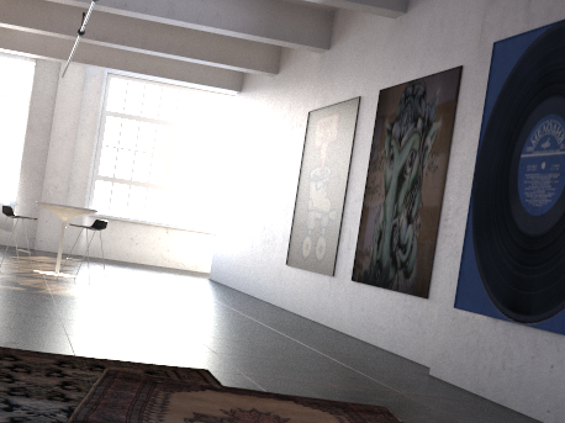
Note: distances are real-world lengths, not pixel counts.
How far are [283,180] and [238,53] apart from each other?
2464mm

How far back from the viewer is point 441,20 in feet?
34.6

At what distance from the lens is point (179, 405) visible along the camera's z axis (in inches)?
212

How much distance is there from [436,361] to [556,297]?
1.97m

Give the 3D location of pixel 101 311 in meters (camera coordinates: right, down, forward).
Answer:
(-1.70, 0.94, 10.26)

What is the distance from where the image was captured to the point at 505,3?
859 cm

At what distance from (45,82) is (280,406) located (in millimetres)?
17096

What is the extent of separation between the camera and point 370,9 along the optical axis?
1164 centimetres

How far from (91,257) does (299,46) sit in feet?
30.4

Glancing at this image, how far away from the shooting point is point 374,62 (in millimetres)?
12413

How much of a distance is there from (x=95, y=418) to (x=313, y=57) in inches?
433

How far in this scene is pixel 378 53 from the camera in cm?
1233

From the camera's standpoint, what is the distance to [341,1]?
1150 cm

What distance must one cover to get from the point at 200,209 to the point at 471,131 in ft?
47.4

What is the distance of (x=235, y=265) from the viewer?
18.2 m

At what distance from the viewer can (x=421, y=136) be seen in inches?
416

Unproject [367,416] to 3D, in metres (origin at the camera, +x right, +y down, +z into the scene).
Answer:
(0.46, 1.12, 5.94)

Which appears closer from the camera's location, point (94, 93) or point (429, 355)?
point (429, 355)

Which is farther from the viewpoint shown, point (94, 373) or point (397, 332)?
point (397, 332)

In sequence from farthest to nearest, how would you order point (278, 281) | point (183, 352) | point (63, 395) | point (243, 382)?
1. point (278, 281)
2. point (183, 352)
3. point (243, 382)
4. point (63, 395)

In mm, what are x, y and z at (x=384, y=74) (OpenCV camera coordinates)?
(1111, -1494, 11997)

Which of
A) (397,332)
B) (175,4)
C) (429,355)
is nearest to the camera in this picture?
(429,355)

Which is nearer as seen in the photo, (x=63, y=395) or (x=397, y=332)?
(x=63, y=395)
